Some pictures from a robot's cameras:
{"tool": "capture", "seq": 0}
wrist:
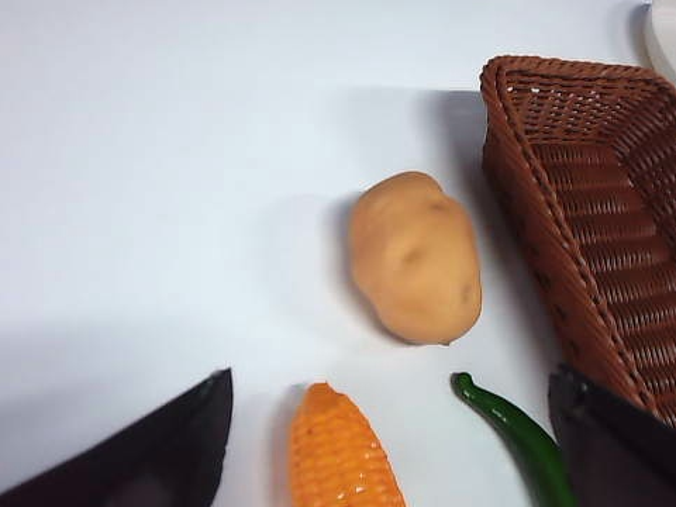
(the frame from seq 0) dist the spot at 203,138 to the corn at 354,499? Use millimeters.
211 mm
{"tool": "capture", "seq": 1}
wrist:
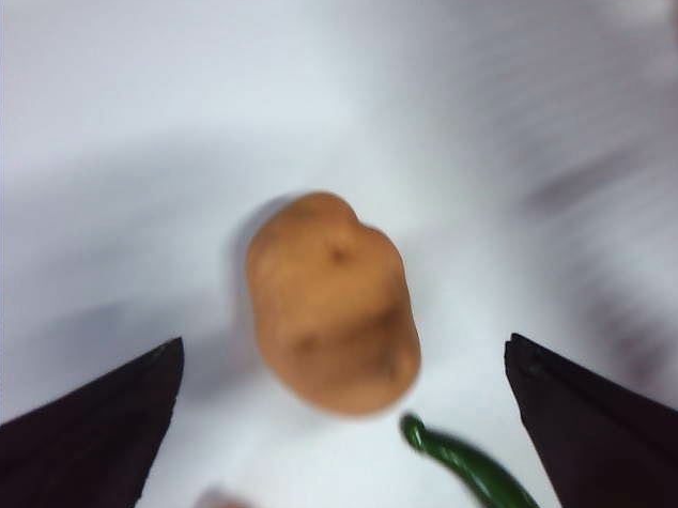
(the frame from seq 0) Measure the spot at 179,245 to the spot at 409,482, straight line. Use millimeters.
162 mm
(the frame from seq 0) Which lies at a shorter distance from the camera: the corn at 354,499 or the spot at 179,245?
the corn at 354,499
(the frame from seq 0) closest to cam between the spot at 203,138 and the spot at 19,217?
the spot at 19,217
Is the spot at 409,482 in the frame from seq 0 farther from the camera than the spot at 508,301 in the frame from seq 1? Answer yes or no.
yes
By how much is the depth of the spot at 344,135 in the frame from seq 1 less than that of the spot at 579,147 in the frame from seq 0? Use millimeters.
204 mm
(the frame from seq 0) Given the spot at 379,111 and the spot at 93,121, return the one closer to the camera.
the spot at 93,121
